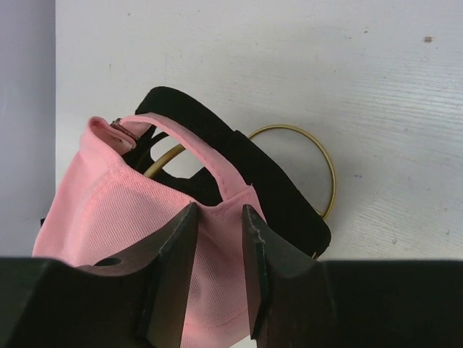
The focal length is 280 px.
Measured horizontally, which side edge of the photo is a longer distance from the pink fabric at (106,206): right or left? Right
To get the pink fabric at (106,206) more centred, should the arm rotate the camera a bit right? No
